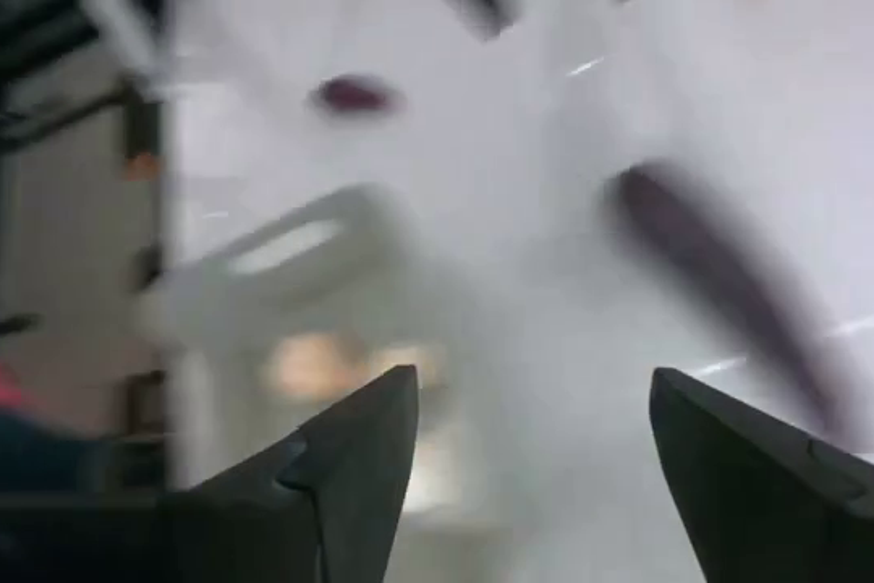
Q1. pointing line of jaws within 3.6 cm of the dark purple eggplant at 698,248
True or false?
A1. false

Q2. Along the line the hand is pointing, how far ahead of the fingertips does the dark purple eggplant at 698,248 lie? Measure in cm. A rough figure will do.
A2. 14 cm

